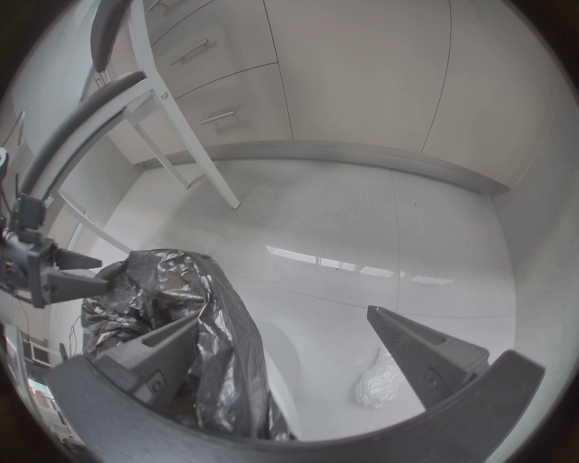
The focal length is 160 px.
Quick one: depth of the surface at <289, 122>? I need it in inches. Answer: 15.5 inches or so.
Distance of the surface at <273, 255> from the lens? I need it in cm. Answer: The camera is 37.9 centimeters from the surface at <273, 255>.
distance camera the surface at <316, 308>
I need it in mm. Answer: It's about 301 millimeters away.
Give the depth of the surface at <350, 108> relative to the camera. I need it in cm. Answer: Somewhere near 31.0 centimeters.
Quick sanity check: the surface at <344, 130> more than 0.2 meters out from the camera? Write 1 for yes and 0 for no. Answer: 1
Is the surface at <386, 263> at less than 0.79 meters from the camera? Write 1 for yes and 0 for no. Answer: 1
